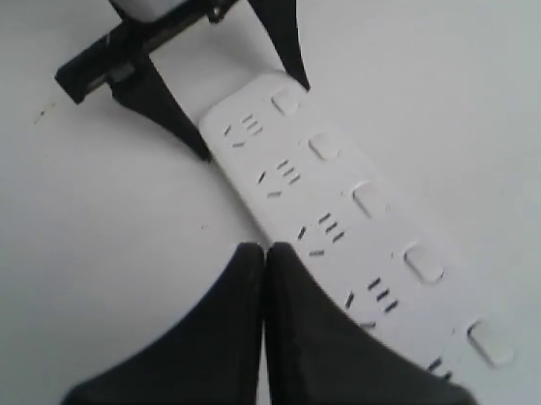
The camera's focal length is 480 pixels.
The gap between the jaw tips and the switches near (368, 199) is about 6 in.
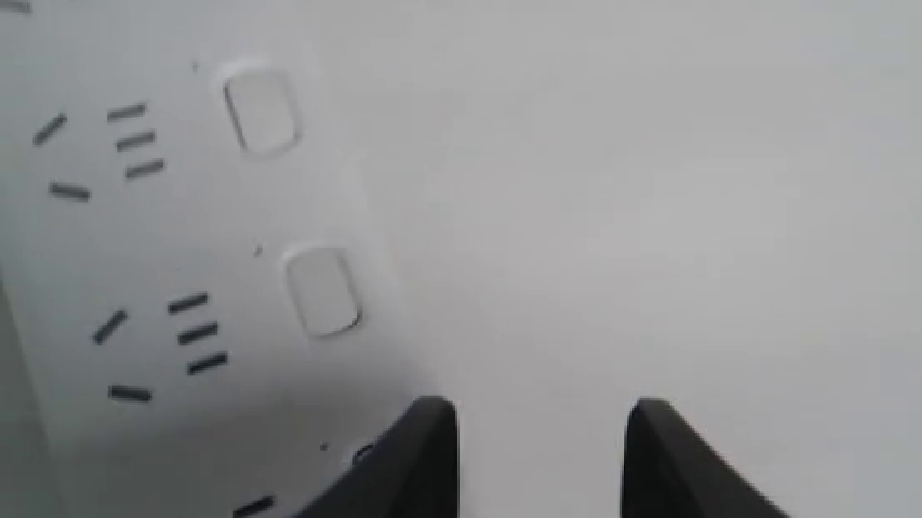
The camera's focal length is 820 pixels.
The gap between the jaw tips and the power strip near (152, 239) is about 4 in.
